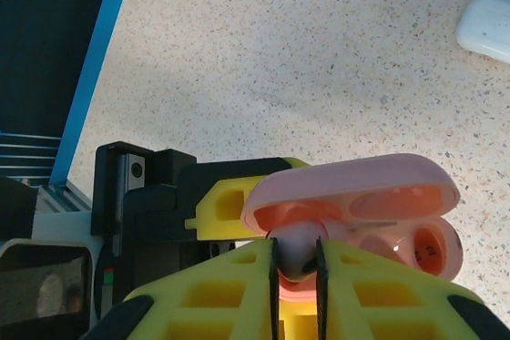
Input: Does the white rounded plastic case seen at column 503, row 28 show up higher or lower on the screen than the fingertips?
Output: higher
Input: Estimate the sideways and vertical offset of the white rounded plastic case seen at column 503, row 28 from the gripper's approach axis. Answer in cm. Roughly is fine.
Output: right by 15 centimeters, up by 2 centimeters
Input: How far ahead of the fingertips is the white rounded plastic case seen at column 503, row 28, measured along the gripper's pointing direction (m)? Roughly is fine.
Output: 0.20 meters
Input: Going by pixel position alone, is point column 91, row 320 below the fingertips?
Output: yes
